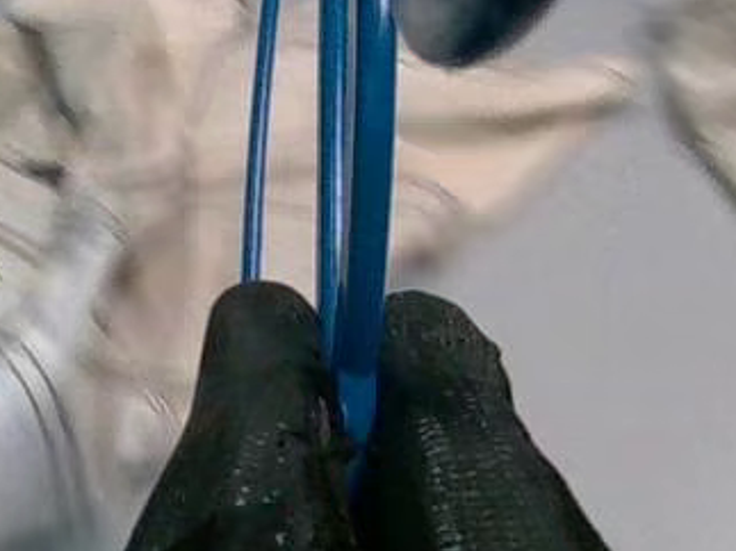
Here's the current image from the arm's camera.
how far between pixel <304, 331> and pixel <552, 64>
[centimetres]
53.8

How far away does pixel <383, 153> sit from the point where this was shot? [centimetres]
7.7

How much distance lies between pixel <620, 142> and pixel <64, 306>, point to point? [centimetres]
33.4

